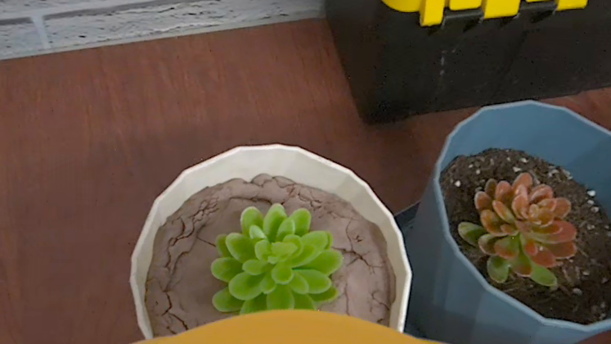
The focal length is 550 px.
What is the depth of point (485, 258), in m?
0.338
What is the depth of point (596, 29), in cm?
43.1
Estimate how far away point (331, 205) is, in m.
0.322
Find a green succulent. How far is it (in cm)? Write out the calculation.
Pixel: (275, 261)
Edge pixels: (215, 261), (341, 254)
Size in pixels = √((341 − 215)² + (261 − 254)²) = 126 px
Real size ≈ 6.6 cm
Distance = focal length × real size ÷ size in pixels = 550 × 6.6 ÷ 126 = 28.8 cm
